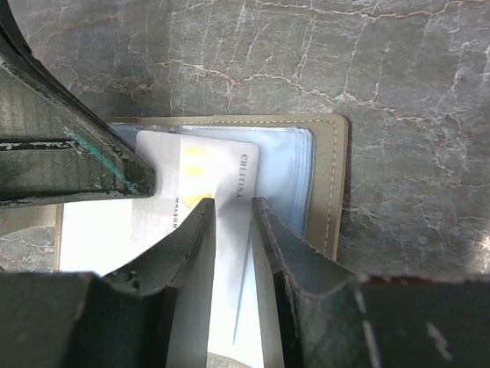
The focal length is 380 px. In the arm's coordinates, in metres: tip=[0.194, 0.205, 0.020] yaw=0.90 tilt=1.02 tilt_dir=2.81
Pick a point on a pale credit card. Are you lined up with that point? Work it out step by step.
Pale credit card: pixel (204, 167)
Spot straight below the gripper: (244, 204)
Gap right in the image ≈ -0.019 m
Gap up in the image ≈ 0.016 m
Image right, in the arm's axes = (cos(yaw), sin(yaw)) = (cos(0.90), sin(0.90)) = (0.622, 0.783)
Image up, in the arm's axes = (-sin(yaw), cos(yaw)) = (-0.783, 0.622)
Move = gap right * image right + gap up * image up = -0.019 * (0.622, 0.783) + 0.016 * (-0.783, 0.622) = (-0.024, -0.005) m
New position = tip + move = (0.194, 0.205) + (-0.024, -0.005) = (0.170, 0.200) m
Distance to move = sqrt((-0.024)^2 + (-0.005)^2) = 0.025 m
Lined up (within 0.02 m)? 0.025 >= 0.02, so no
